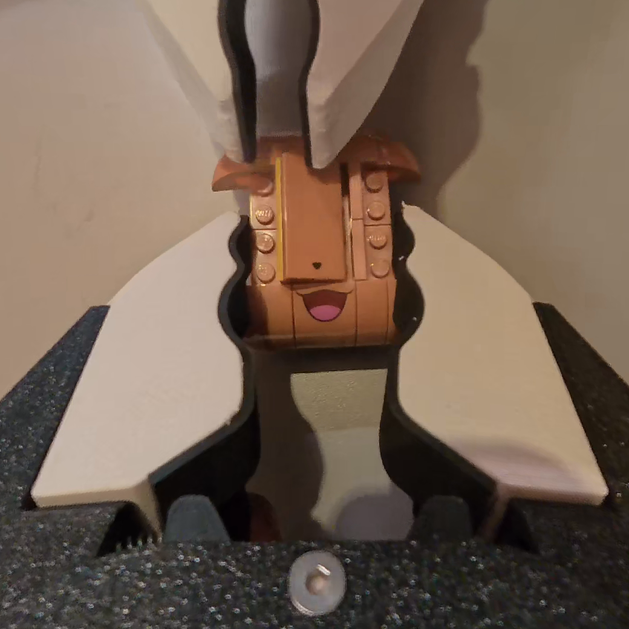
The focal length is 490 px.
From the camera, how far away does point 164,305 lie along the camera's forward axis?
3.66 inches

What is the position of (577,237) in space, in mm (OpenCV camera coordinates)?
(88, -27, 159)

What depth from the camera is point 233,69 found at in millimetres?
98

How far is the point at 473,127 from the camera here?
0.545 ft

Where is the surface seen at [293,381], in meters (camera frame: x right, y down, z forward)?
(-0.006, 0.020, 0.158)

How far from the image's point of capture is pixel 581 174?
0.530 ft

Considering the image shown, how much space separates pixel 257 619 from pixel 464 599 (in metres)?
0.021

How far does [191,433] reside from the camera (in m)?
0.072

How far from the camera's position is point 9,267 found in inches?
6.60

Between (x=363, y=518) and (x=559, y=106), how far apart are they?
15.3cm

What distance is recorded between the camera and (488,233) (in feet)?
0.527

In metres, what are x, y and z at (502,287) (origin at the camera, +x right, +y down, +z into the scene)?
(0.037, -0.006, 0.096)

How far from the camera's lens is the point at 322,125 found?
0.104 metres

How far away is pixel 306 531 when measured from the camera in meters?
0.151
